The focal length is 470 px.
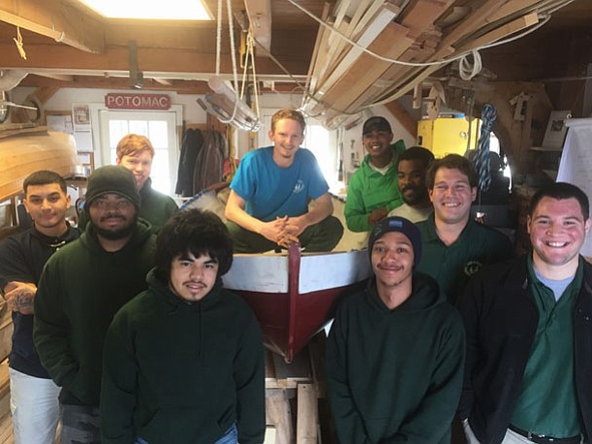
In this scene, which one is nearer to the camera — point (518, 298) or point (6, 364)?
point (518, 298)

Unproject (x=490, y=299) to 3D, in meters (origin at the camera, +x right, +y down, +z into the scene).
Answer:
(0.56, 0.22, 1.36)

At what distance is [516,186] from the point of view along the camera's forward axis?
112 inches

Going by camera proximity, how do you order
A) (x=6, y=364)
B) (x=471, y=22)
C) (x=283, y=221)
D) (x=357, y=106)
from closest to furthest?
(x=471, y=22), (x=283, y=221), (x=357, y=106), (x=6, y=364)

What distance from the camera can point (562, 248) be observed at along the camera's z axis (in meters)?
1.26

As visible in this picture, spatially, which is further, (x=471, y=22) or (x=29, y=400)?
(x=29, y=400)

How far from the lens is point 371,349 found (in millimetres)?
1325

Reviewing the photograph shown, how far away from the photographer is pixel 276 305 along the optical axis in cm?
156

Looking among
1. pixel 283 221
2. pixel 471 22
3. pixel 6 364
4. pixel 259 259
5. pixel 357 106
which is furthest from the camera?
pixel 6 364

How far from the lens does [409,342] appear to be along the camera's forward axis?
1.30 m

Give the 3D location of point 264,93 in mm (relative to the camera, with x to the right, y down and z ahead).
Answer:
(-420, -1685, 6171)

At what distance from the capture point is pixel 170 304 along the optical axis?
1.22m

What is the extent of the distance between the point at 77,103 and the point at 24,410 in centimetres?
527

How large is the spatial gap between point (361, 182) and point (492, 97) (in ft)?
3.23

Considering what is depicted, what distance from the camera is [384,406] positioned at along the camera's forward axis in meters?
1.31

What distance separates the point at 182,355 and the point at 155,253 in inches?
11.0

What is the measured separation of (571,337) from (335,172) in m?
5.23

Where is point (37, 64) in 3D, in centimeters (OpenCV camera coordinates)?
(-136, -83, 247)

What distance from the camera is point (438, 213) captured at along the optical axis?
1578mm

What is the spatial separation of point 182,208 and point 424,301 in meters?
1.15

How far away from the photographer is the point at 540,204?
1320 millimetres

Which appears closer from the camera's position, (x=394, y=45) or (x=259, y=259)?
(x=394, y=45)

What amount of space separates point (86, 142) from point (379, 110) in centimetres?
378
